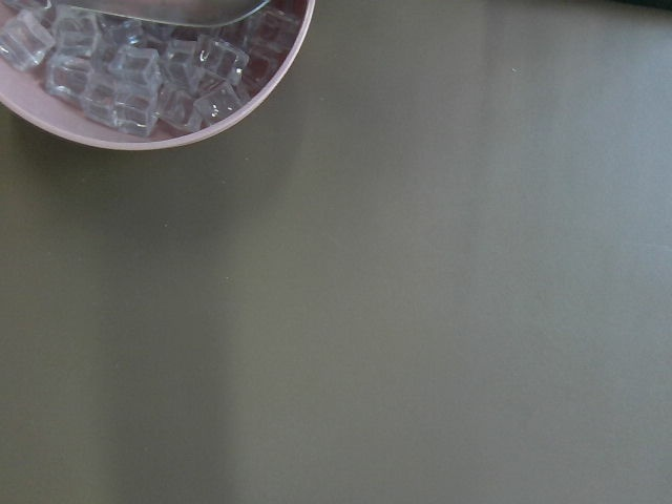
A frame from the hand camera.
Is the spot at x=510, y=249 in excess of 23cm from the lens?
yes

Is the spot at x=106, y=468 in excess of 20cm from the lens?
yes

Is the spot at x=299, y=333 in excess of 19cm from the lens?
yes

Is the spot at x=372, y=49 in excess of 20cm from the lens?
yes

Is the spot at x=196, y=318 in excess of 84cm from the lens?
no

